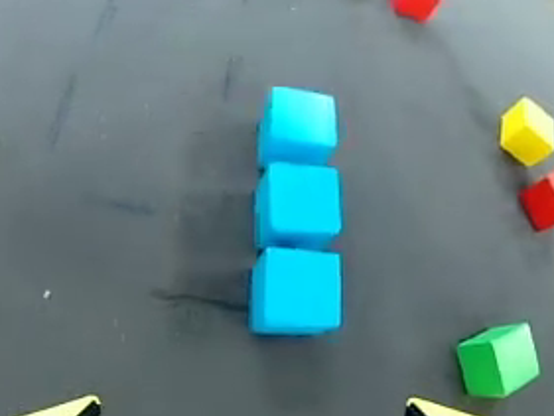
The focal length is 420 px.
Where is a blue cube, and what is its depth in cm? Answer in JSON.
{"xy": [296, 284], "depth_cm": 16.0}
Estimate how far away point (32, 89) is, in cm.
19.4
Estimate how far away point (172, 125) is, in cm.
20.3
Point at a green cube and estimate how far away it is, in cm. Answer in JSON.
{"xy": [497, 357], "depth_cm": 16.8}
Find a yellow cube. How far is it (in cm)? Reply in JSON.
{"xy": [529, 131], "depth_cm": 22.2}
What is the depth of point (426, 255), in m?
0.21
